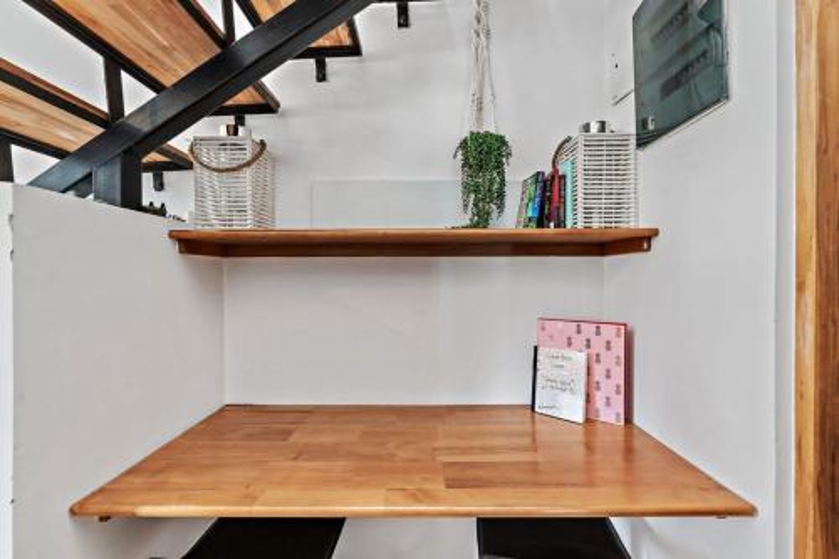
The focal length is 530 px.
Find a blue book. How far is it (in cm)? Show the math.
Pixel: (569, 192)
Opposite edges: (568, 161), (571, 225)
Apparent size = √((571 − 568)² + (225 − 161)²) = 64 px
Real size ≈ 16.6 cm
Distance from the camera = focal length × real size ÷ apparent size = 530 × 16.6 ÷ 64 = 137.5 cm
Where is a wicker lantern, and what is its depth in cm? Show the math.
Pixel: (232, 183)
Opposite edges: (218, 136), (245, 227)
Apparent size = √((245 − 218)² + (227 − 136)²) = 95 px
Real size ≈ 24.7 cm
Distance from the camera = focal length × real size ÷ apparent size = 530 × 24.7 ÷ 95 = 137.8 cm
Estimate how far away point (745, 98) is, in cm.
99.7
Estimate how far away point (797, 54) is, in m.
0.883
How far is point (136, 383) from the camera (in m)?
1.195
